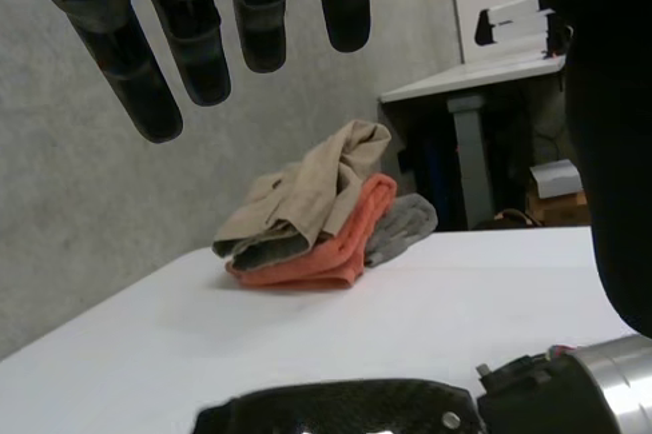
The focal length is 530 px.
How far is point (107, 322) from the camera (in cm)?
73.8
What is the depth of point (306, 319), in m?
0.602
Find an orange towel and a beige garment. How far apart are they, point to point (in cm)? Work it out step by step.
Orange towel: at (332, 265), depth ≈ 63.2 cm
Beige garment: at (302, 203), depth ≈ 60.6 cm
Difference in the image plane ≈ 7.8 cm
Depth difference = 63.2 - 60.6 = 2.6 cm
Distance = √(difference in the image plane² + depth difference²) = √(7.8² + 2.6²) = 8.2 cm
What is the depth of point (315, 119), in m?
1.436
